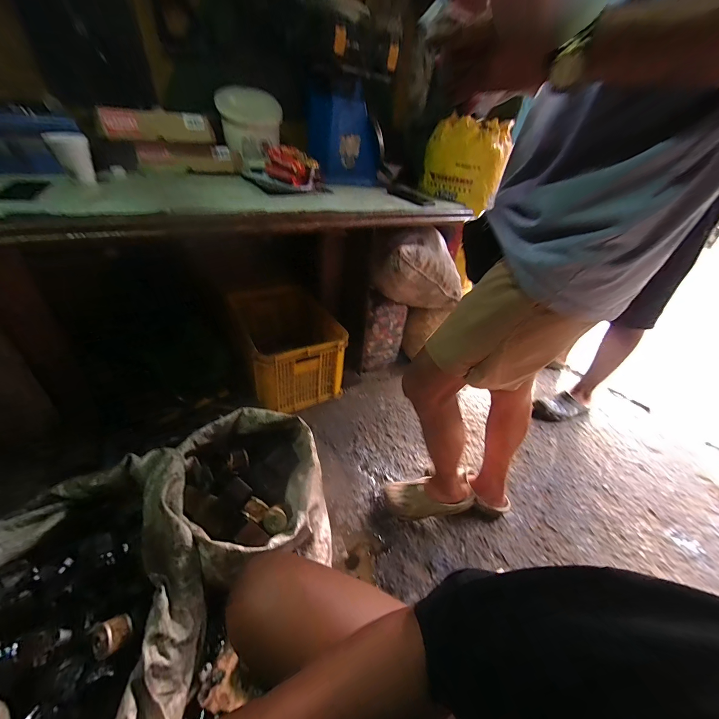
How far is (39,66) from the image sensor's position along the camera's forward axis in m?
0.840

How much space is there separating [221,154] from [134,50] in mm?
341

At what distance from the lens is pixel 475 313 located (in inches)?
21.45

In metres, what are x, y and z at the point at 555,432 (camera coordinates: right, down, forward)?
(0.821, 0.305, 1.334)

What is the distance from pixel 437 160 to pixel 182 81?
0.890 meters

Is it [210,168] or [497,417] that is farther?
[210,168]

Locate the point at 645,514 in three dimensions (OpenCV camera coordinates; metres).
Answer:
(0.926, 0.502, 1.030)

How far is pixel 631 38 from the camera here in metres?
0.359

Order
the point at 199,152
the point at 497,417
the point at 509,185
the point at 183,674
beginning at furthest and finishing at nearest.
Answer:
the point at 199,152
the point at 497,417
the point at 183,674
the point at 509,185

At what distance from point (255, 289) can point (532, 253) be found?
1.241 meters

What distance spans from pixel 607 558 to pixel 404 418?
0.739 meters

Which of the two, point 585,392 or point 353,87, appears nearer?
point 353,87

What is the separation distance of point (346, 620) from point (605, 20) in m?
0.762

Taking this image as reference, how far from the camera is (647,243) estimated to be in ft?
1.355

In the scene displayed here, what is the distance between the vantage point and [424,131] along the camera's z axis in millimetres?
1462

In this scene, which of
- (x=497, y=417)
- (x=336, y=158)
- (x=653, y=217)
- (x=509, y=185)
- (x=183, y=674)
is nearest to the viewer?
(x=653, y=217)

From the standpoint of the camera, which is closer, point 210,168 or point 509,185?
point 509,185

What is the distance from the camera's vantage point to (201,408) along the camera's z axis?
3.960ft

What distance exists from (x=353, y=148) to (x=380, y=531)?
4.204ft

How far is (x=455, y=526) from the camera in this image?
971mm

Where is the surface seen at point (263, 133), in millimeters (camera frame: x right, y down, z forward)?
(-317, -743, 1047)

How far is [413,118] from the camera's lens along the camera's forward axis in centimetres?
143.4

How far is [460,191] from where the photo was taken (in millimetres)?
1247
